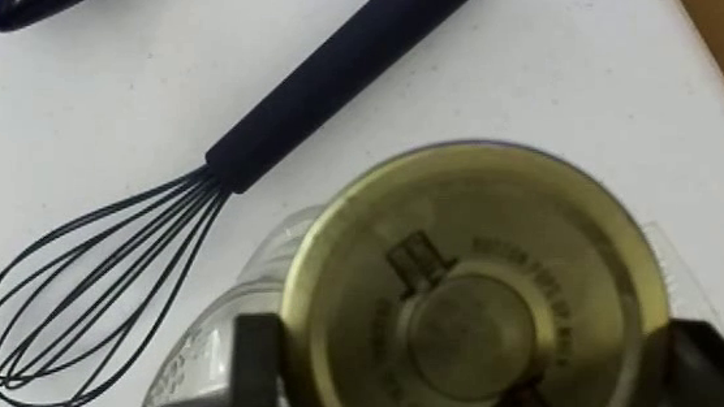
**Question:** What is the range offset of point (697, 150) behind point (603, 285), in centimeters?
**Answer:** About 21 centimeters

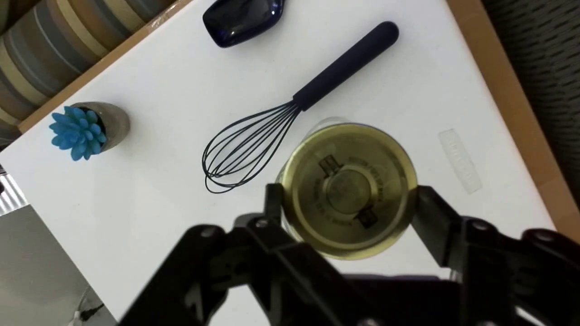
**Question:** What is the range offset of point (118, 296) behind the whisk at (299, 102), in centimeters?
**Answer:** About 16 centimeters

